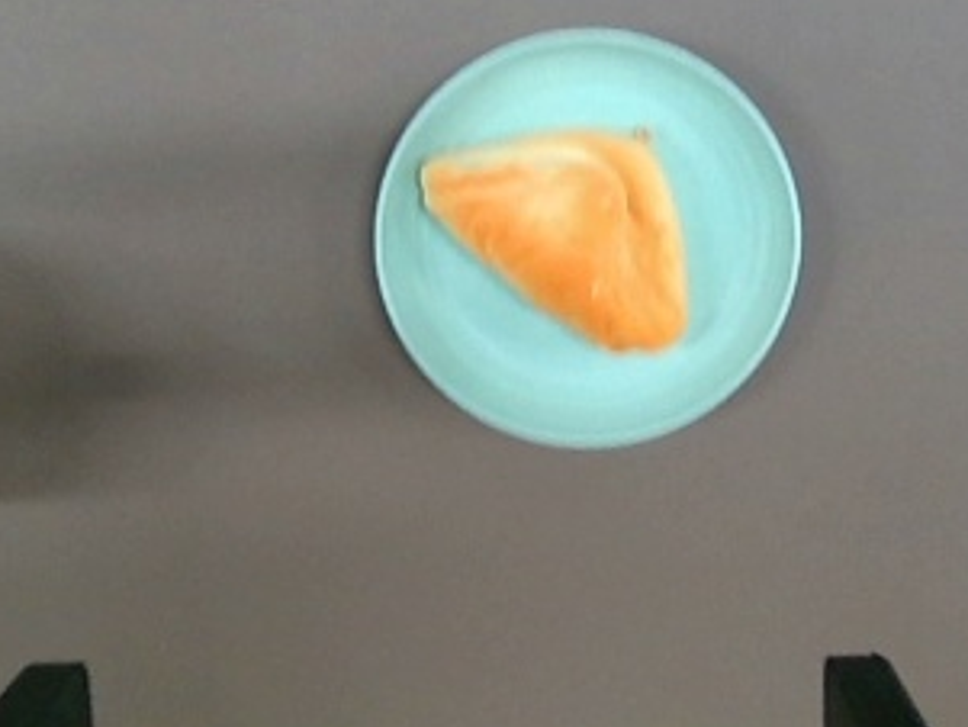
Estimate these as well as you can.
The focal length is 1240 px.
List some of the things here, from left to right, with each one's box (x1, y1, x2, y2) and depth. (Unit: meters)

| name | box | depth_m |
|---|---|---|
| light green plate | [376, 29, 801, 447] | 0.605 |
| triangular bread slice | [421, 129, 688, 351] | 0.556 |

